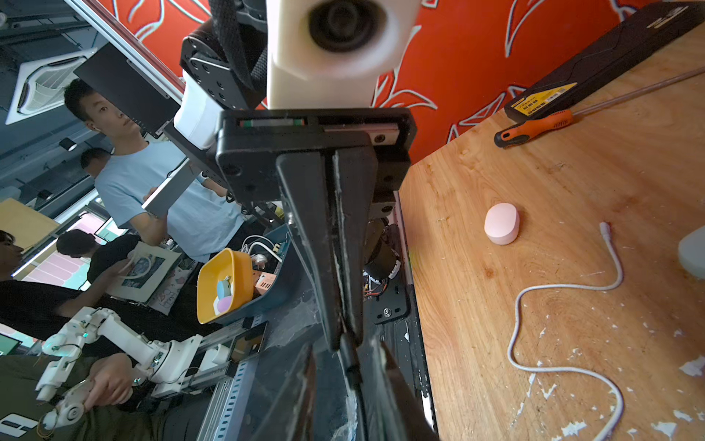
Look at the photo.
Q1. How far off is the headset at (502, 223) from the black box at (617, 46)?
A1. Around 35.5 centimetres.

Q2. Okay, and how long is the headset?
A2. Maybe 6.1 centimetres.

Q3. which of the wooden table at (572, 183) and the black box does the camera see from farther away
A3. I think the black box.

